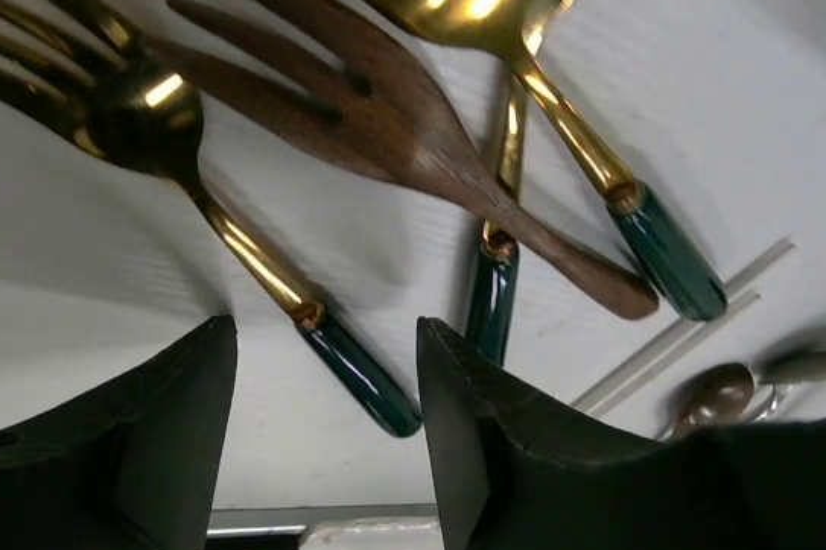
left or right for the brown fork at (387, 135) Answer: right
